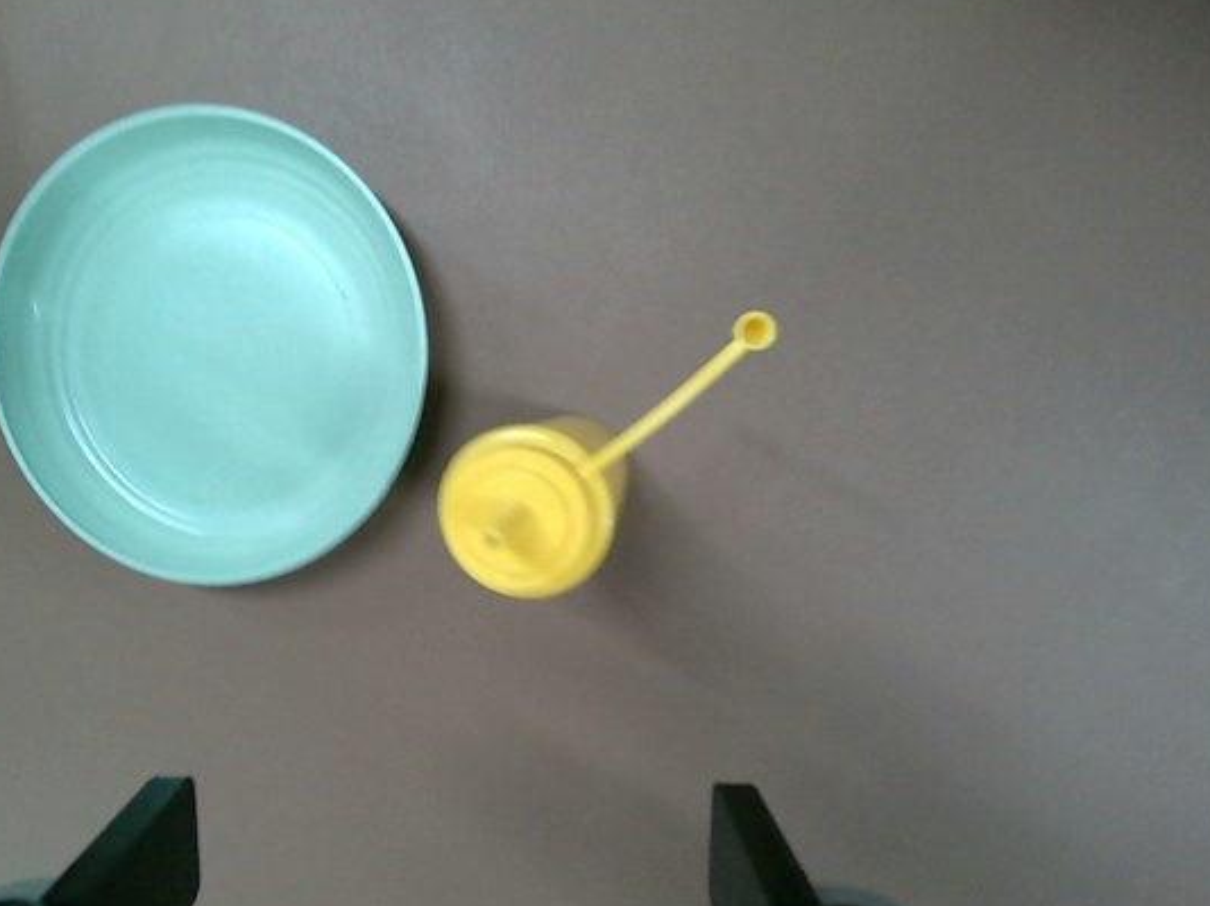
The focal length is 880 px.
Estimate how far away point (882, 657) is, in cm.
36.3
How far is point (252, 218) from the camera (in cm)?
38.0
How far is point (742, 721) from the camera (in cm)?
37.4
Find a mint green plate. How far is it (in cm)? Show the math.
Position in the image: (209, 338)
Opposite edges: (207, 107), (207, 583)
Size in the image = 583 − 107 = 476 px
Real size ≈ 19.9 cm
Distance from the camera = focal length × real size / size in the image = 880 × 19.9 / 476 = 36.8 cm
